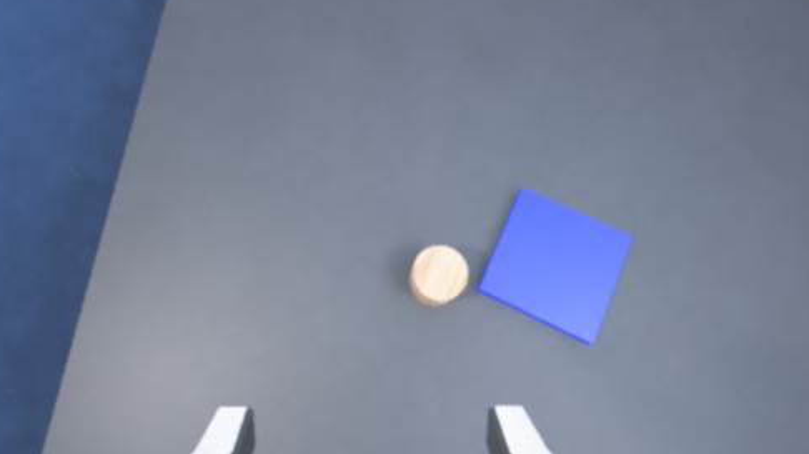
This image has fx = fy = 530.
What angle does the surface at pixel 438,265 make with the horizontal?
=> 0°
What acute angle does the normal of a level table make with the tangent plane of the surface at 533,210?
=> 90°
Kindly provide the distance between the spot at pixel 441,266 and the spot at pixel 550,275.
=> 10cm
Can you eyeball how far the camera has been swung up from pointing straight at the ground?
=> 13°
